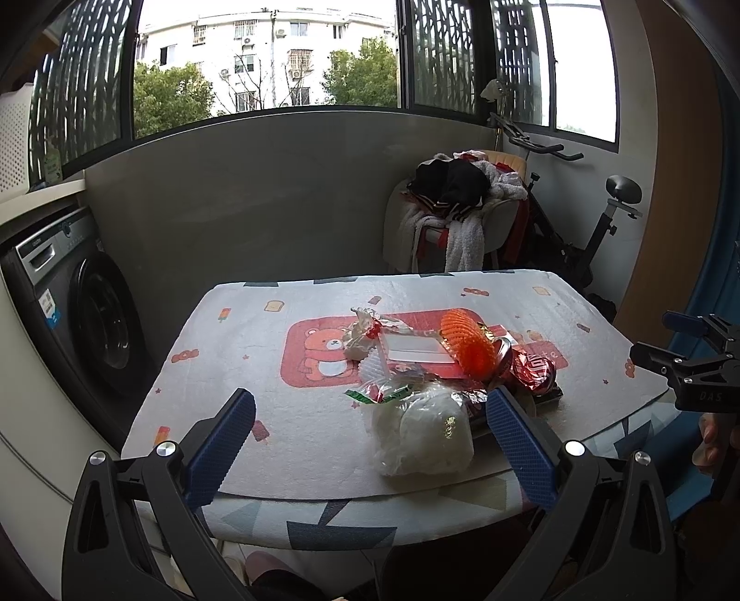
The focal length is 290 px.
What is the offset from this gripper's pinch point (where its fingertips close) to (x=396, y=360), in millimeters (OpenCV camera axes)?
(35, 32, 218)

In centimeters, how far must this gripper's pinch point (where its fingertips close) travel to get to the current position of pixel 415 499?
23.2

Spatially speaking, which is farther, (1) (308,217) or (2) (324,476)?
(1) (308,217)

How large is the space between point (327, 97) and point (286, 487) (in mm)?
1549

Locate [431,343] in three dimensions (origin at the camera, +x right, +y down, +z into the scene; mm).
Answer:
(93, 53, 409)

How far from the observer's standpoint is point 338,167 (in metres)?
1.19

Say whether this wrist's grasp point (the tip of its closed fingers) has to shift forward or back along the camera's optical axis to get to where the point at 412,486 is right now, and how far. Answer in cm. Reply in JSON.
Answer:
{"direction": "forward", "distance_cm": 14.6}

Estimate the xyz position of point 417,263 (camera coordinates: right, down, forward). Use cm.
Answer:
(24.0, -21.0, 134.7)

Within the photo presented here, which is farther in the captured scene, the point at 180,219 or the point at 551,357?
the point at 180,219

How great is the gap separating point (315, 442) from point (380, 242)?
4.275ft

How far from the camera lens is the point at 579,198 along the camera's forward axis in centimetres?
123.2

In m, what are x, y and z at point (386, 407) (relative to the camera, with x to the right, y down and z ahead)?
(0.020, 0.108, 0.295)

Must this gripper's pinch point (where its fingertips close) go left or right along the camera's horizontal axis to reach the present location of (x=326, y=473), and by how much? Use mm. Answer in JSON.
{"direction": "left", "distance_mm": 49}

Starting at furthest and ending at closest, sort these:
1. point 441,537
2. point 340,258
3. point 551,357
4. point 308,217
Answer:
1. point 340,258
2. point 308,217
3. point 551,357
4. point 441,537

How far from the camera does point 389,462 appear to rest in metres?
0.27

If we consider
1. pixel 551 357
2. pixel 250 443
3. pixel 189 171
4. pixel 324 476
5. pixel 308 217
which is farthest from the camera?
pixel 308 217

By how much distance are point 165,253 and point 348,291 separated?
862mm

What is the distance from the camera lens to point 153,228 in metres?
0.86

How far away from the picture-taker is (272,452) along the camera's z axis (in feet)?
1.04

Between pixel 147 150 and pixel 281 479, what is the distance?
114.8cm

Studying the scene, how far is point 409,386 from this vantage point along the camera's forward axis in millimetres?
309

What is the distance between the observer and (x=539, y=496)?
0.203 feet

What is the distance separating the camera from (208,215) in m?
0.99

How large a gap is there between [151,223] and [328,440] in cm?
108.2

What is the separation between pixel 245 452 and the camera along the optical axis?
0.31 metres

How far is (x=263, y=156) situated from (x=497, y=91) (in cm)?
162.1

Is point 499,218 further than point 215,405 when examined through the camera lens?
Yes
